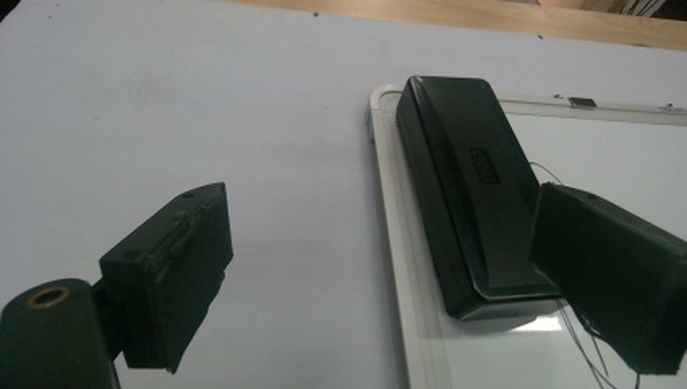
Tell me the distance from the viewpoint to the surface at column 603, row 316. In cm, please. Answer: 8 cm
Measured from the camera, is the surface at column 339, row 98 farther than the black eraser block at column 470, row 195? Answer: Yes
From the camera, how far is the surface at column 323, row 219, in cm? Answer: 18 cm
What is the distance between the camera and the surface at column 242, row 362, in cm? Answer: 14 cm
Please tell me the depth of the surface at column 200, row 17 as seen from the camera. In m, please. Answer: 0.26 m
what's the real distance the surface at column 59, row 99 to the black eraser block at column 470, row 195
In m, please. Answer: 0.23 m
